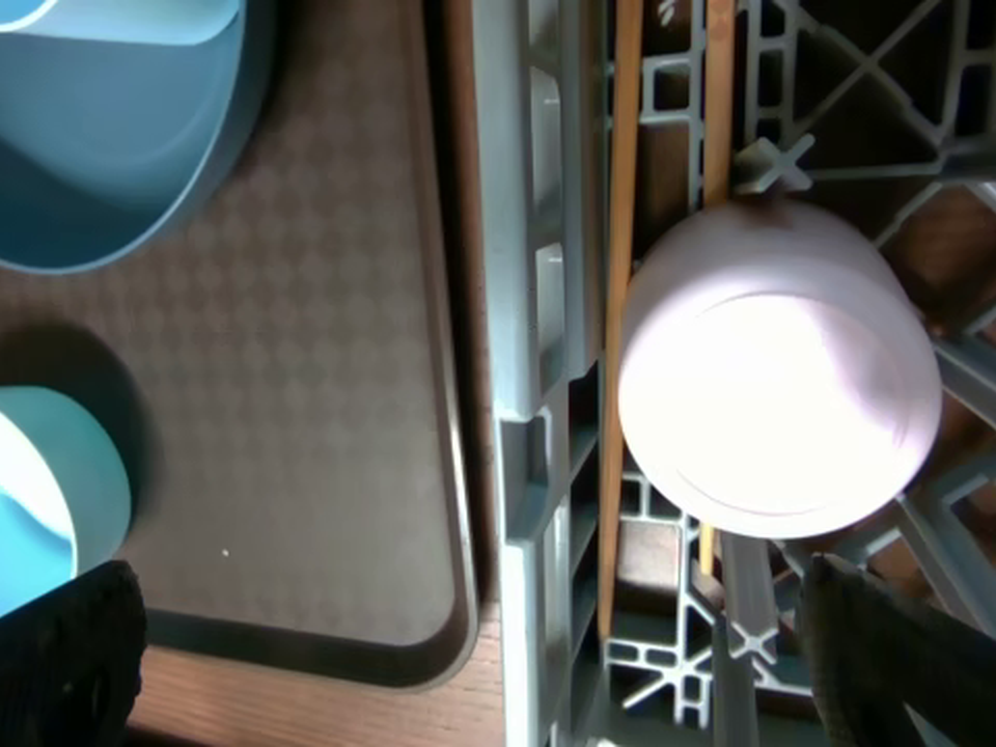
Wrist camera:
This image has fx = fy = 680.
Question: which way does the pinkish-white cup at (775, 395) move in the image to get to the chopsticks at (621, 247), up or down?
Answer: up

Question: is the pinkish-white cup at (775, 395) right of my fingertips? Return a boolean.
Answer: true

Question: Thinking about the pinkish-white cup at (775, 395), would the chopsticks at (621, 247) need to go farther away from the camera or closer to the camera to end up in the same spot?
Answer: closer

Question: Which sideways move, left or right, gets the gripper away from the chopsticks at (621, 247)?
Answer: left

